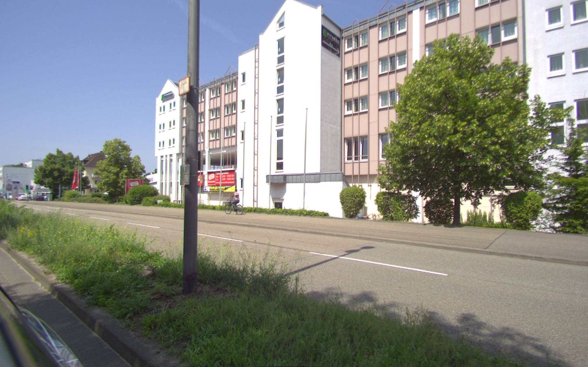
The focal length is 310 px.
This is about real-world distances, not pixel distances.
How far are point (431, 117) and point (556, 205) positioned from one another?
618 centimetres

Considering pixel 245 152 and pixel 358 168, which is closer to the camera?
pixel 358 168

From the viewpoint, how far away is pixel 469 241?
396 inches

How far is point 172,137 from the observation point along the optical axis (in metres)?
48.3

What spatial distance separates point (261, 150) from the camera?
30.8 meters

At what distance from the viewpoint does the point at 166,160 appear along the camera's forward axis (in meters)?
49.4

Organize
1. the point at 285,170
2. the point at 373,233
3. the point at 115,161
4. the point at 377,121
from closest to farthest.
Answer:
the point at 373,233, the point at 377,121, the point at 285,170, the point at 115,161

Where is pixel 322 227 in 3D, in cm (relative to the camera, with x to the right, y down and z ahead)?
(150, 200, 1406)

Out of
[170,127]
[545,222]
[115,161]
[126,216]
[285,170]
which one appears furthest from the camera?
[170,127]

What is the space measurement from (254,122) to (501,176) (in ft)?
77.3

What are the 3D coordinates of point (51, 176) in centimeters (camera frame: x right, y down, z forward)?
(-4873, -110, 6262)

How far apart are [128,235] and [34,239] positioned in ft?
14.0

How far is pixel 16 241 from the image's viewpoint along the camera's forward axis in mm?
7171

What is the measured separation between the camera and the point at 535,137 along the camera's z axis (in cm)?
1251

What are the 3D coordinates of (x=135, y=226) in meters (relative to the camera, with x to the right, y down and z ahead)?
(-7.53, 2.08, 14.96)

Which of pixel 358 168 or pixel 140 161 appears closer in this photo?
pixel 358 168

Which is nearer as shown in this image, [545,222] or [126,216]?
[545,222]

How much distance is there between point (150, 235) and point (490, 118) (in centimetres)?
1538

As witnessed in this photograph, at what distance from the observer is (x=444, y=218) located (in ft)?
54.1

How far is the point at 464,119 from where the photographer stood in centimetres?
1293

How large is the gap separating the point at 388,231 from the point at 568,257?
5677 millimetres

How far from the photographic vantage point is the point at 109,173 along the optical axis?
41.6 metres

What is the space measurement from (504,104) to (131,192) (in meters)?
36.3
